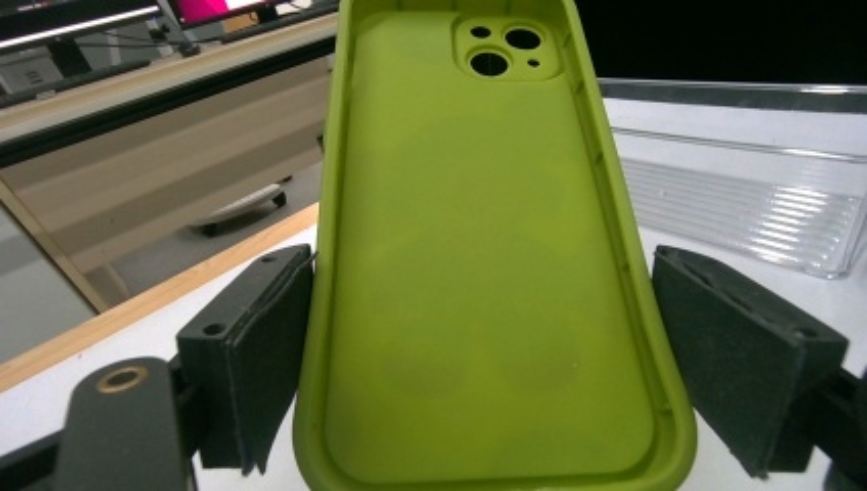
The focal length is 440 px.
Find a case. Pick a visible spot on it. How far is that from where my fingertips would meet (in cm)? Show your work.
Where the fingertips would meet: at (474, 270), depth ≈ 11.2 cm
Case: at (491, 254), depth ≈ 9.9 cm
Forward = object depth - fingertip depth = 9.9 - 11.2 = -1.3 cm
Right of the fingertips ≈ 0.3 cm
Down from the fingertips ≈ -0.4 cm
Distance = sqrt(forward^2 + right^2 + down^2) = sqrt((-1.3)^2 + 0.3^2 + (-0.4)^2) = 1.4 cm
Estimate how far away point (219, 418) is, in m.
0.062
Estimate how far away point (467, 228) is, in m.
0.102
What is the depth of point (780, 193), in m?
0.313
